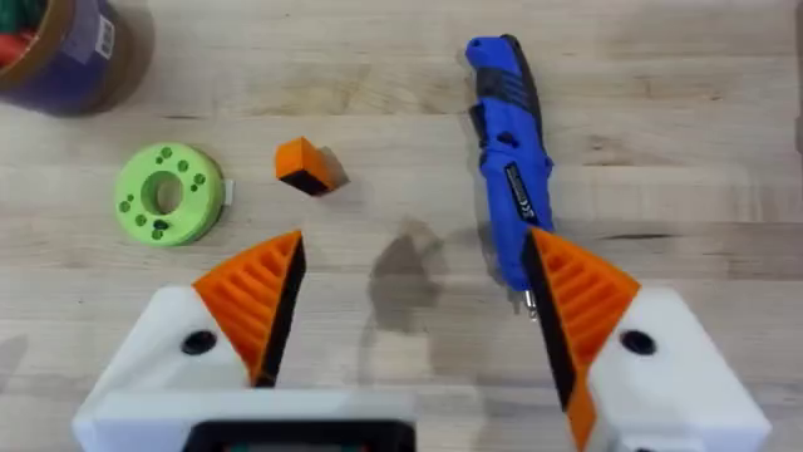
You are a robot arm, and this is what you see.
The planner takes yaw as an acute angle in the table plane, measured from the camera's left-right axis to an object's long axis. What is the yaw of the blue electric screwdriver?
81 degrees

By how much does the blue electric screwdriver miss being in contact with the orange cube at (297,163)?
5 inches

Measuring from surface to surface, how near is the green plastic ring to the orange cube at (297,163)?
3 inches

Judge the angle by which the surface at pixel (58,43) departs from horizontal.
87 degrees

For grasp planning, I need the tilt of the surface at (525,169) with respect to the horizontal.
12 degrees

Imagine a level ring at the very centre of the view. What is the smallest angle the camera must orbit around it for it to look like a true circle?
7 degrees

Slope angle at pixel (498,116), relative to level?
18 degrees

